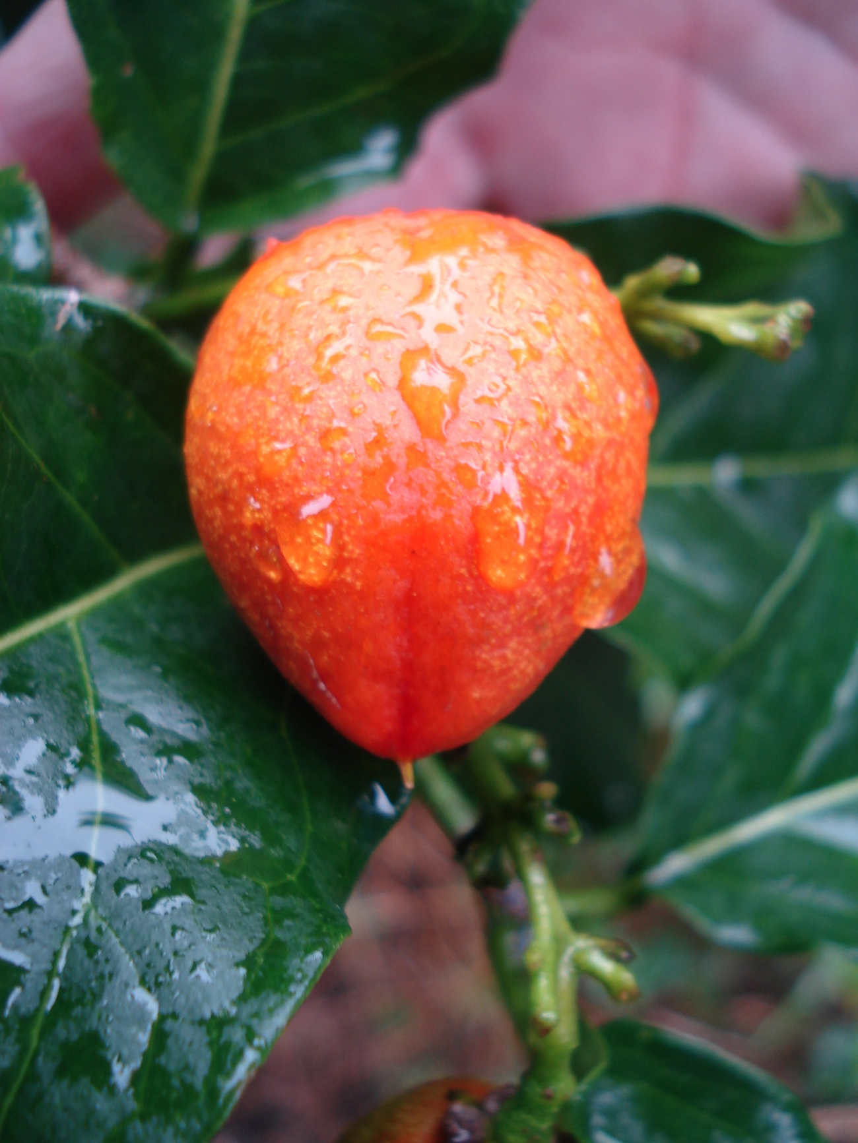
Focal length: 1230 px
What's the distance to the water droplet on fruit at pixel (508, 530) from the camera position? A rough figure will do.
5 centimeters
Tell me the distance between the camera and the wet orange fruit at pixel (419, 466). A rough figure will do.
5 centimeters
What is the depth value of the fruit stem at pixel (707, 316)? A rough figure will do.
6 centimeters
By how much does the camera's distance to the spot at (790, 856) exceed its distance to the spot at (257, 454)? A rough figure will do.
3 centimeters
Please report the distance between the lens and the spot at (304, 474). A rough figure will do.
5 centimeters
